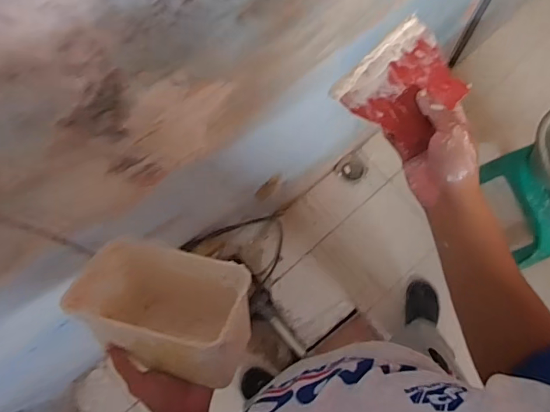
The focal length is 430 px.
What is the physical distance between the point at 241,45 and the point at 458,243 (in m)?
0.43

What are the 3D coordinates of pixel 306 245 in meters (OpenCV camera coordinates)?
(0.122, 0.146, 1.626)

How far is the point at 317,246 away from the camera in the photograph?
5.344 ft

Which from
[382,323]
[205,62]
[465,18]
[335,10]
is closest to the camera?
[205,62]

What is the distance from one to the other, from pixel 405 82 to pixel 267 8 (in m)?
0.27

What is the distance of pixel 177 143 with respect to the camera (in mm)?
780

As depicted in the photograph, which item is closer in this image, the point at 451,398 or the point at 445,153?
the point at 451,398

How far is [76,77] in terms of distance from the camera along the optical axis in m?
0.50

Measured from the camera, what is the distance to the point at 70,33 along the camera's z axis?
44.2cm

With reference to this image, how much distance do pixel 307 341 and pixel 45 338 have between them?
0.83m

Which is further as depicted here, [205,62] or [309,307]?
[309,307]

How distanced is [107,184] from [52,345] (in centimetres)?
93.8

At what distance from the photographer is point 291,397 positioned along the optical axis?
418 millimetres

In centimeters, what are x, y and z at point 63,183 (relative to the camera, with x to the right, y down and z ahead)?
(-29.5, -3.3, 65.4)

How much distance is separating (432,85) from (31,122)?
1.462ft

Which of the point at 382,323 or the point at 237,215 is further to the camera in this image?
the point at 382,323

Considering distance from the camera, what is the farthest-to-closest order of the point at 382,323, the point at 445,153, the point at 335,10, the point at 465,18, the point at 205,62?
the point at 382,323
the point at 465,18
the point at 335,10
the point at 205,62
the point at 445,153

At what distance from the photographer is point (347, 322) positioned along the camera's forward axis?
1592 millimetres

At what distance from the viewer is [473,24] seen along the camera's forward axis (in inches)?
54.82

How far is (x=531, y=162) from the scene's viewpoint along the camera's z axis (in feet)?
3.67

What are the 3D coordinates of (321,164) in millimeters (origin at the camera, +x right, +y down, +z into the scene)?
(172, -152, 1557)

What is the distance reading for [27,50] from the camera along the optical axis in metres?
0.42

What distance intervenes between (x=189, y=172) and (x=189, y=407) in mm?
469
